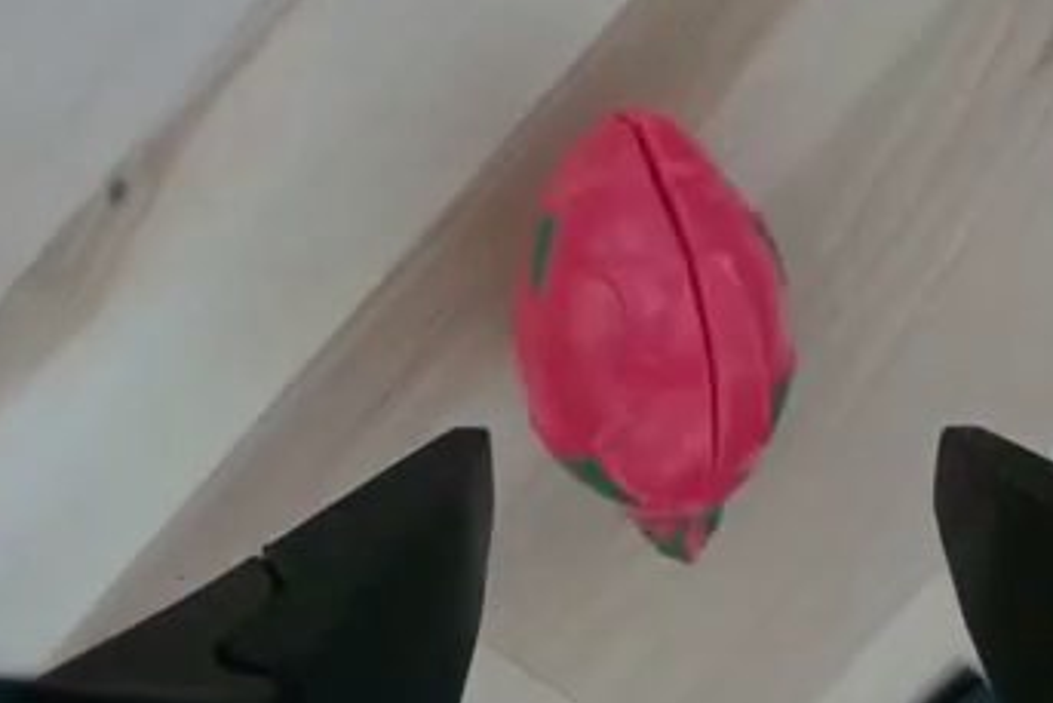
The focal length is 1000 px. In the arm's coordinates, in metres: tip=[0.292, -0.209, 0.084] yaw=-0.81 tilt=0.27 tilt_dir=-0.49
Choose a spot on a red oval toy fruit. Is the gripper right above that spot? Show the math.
Red oval toy fruit: at (658, 360)
Where the gripper would land: (639, 373)
Offset right in the image ≈ 0.003 m
Offset up in the image ≈ 0.001 m
Image right, in the arm's axes = (cos(yaw), sin(yaw)) = (cos(-0.81), sin(-0.81)) = (0.689, -0.724)
Image up, in the arm's axes = (-sin(yaw), cos(yaw)) = (0.724, 0.689)
Move = offset right × image right + offset up × image up = 0.003 × (0.689, -0.724) + 0.001 × (0.724, 0.689) = (0.003, -0.001) m
New position = tip + move = (0.292, -0.209) + (0.003, -0.001) = (0.295, -0.210) m
Length of the move = √(0.003² + (-0.001)²) = 0.003 m
Lined up (within 0.02 m)? 0.003 < 0.02, so yes
